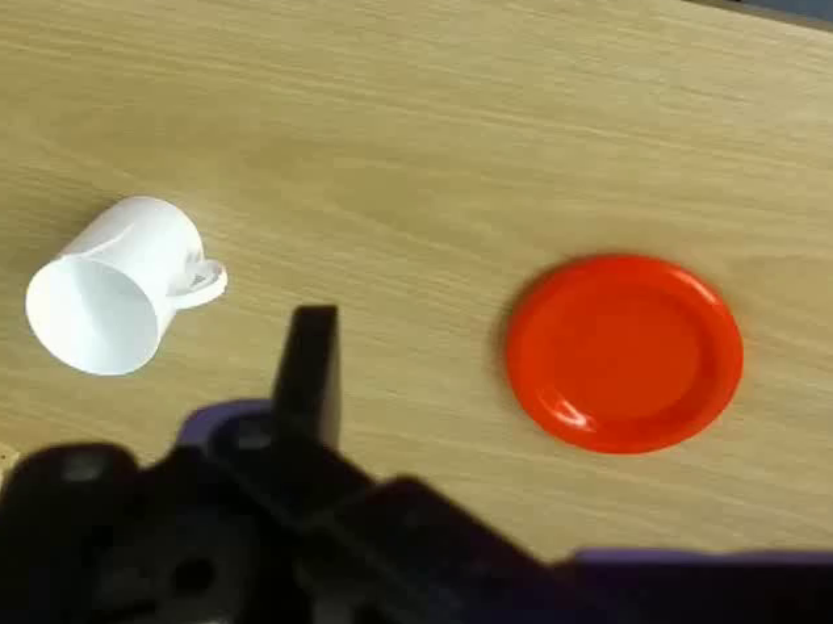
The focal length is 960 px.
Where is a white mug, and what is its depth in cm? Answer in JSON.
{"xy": [133, 271], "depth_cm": 49.7}
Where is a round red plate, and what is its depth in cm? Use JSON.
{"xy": [623, 347], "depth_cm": 56.0}
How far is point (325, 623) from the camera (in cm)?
9.7
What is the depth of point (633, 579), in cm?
9.3
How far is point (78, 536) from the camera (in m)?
0.096
